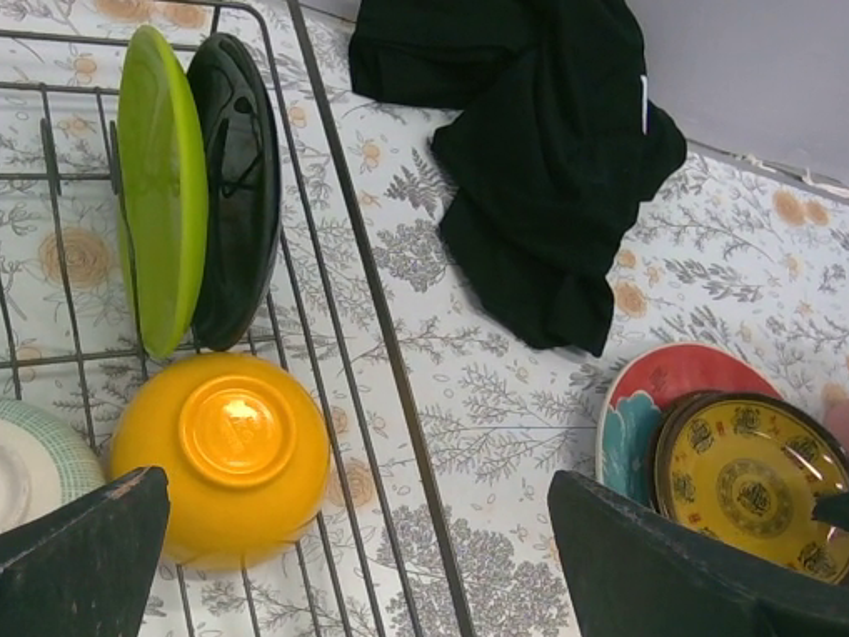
If the robot was trying to centre the upturned orange bowl at (224, 454), did its aim overshoot to the left? no
If this photo were cut into a left photo and a right photo, which one, right or left, would the black plate at (236, 185) mostly fit into? left
